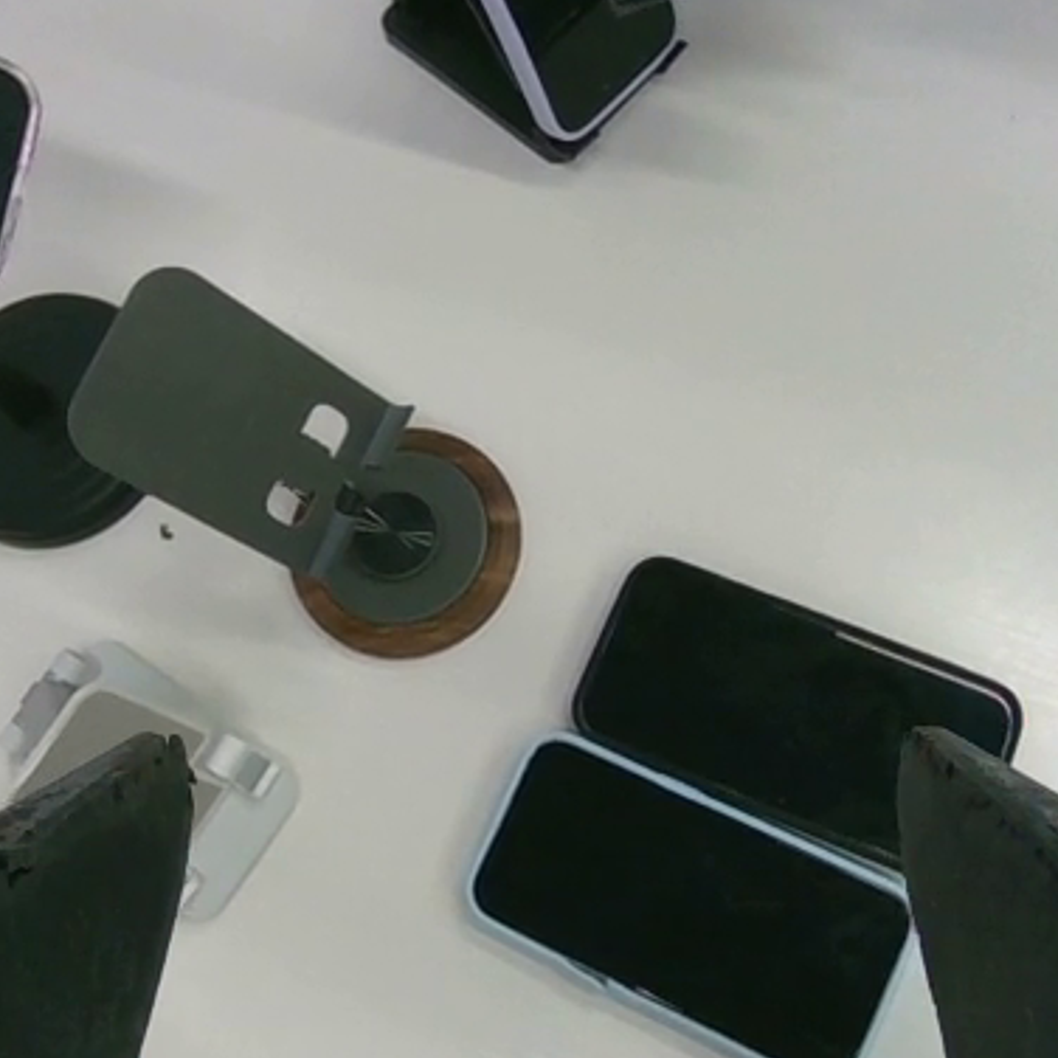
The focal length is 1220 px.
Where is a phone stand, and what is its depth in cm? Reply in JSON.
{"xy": [223, 417], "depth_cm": 39.1}
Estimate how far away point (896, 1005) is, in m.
0.417
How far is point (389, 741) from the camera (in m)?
0.467
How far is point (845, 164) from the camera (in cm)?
49.8
